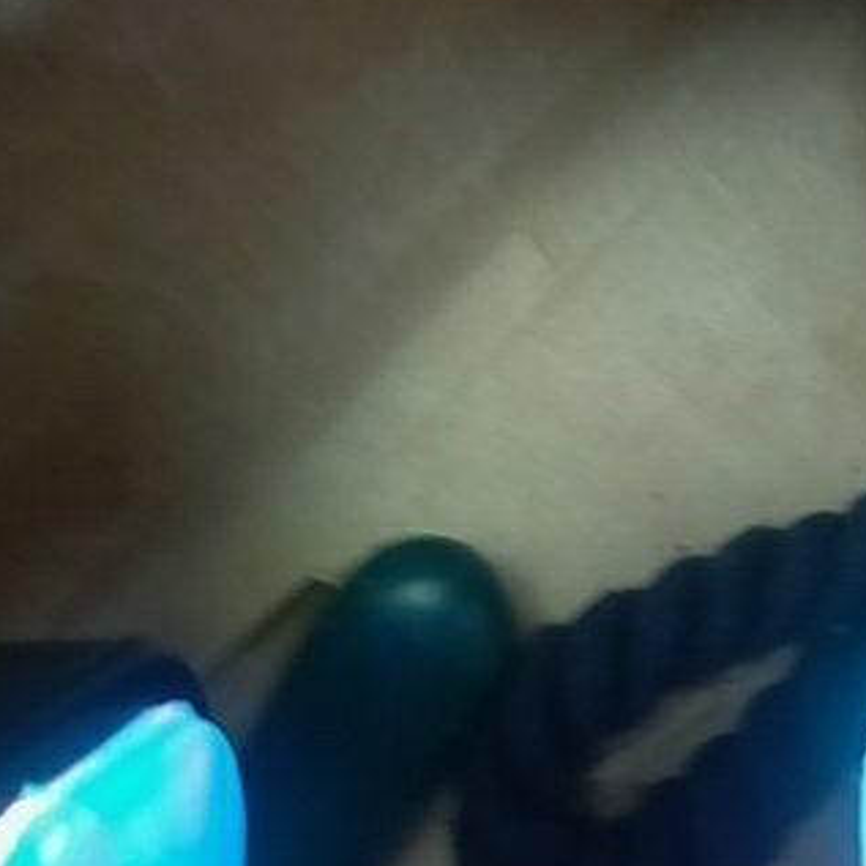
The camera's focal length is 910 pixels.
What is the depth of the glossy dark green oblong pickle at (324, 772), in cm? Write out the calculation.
Actual span ~ 2.6 cm
Edge pixels: (255, 730), (413, 828)
Span in pixels = sqrt((413 - 255)**2 + (828 - 730)**2) = 186 px
Distance = focal length * actual span / span in pixels = 910 * 2.6 / 186 = 12.7 cm
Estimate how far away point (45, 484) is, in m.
0.14
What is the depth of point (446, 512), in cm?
14.5
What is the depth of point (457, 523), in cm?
14.5
